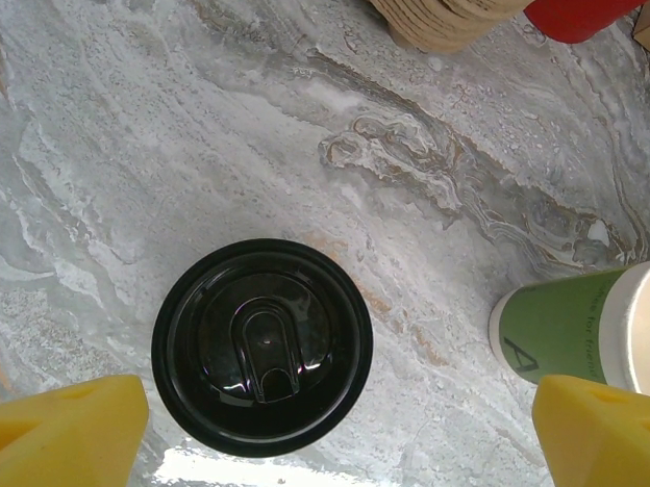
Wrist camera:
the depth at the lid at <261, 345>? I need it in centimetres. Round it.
I'd say 20 centimetres.

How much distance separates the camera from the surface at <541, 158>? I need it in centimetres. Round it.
I'd estimate 30 centimetres.

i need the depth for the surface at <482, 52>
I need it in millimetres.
It's about 295 millimetres away.

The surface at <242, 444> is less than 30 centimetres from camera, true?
yes

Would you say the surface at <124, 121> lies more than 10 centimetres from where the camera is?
yes

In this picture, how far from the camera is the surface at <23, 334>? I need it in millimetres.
It's roughly 207 millimetres from the lens.

